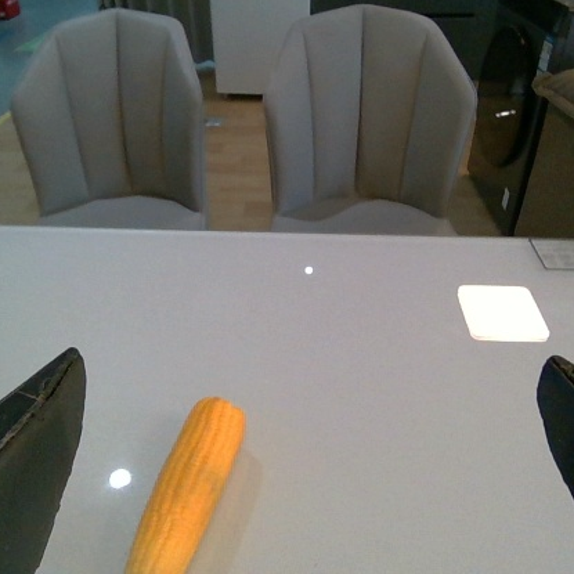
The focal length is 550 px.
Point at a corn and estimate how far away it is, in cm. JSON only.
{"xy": [190, 484], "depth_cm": 40.8}
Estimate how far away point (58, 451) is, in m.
0.088
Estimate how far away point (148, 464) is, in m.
0.475
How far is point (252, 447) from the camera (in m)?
0.491
